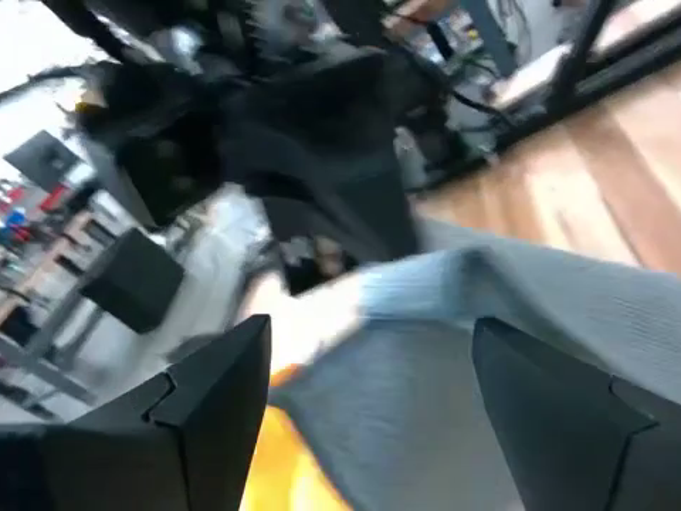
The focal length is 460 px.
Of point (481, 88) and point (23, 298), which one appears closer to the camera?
point (481, 88)

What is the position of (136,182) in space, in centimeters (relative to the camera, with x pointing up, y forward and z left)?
(2.7, 17.2, 7.6)

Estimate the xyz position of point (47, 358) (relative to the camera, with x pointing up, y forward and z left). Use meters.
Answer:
(-0.716, 3.151, 2.034)

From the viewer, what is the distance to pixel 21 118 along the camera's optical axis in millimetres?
3584

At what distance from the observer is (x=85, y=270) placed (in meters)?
3.349

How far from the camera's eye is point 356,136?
6.06 inches

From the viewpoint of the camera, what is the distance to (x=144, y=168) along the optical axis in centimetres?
17.1

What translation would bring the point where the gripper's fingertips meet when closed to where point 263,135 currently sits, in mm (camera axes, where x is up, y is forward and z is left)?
(61, 48, 36)

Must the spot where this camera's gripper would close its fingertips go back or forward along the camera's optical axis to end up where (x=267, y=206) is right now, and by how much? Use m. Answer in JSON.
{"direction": "forward", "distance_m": 0.080}

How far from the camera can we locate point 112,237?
3.809 metres

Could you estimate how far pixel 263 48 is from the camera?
15.6 cm

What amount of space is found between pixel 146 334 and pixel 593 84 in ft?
10.867

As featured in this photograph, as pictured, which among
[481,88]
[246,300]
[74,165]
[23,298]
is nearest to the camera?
[481,88]

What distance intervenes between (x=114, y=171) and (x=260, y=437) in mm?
306

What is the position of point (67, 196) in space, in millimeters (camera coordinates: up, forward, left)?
(465, 3610, 2162)

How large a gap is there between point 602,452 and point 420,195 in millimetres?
546

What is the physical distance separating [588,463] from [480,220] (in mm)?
442

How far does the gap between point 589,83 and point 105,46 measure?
49.9 centimetres

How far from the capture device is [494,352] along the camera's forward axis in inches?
3.64

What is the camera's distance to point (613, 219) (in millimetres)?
381

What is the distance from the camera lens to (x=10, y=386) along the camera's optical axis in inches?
125.37

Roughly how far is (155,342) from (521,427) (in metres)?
3.306

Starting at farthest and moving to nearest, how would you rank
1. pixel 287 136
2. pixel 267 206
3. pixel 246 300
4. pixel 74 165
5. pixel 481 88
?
pixel 74 165 → pixel 246 300 → pixel 481 88 → pixel 267 206 → pixel 287 136

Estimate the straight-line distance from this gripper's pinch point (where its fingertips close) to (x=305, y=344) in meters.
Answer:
0.436

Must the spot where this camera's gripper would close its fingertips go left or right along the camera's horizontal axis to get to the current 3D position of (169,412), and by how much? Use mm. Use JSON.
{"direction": "left", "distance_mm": 33}

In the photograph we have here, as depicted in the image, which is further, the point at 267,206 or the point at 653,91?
the point at 653,91

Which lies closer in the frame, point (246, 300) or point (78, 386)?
point (246, 300)
